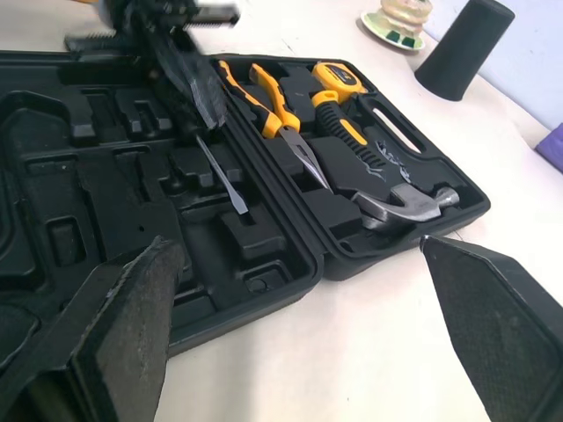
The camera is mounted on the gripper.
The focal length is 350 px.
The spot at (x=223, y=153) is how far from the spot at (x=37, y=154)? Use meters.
roughly 0.109 meters
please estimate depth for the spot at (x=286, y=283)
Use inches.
roughly 7.1 inches
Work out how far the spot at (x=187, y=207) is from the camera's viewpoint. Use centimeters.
roughly 20.3 centimeters
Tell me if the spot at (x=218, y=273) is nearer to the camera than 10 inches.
yep
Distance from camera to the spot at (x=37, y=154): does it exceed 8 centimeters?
yep
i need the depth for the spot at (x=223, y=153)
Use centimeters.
roughly 23.8 centimeters
